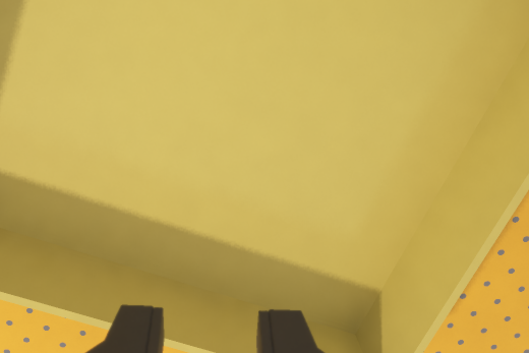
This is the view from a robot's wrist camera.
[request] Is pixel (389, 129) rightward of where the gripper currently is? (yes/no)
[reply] yes
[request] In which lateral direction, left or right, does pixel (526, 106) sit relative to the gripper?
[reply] right
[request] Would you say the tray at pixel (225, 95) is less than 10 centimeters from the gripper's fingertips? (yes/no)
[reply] no
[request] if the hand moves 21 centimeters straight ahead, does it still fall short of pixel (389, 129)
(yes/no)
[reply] no
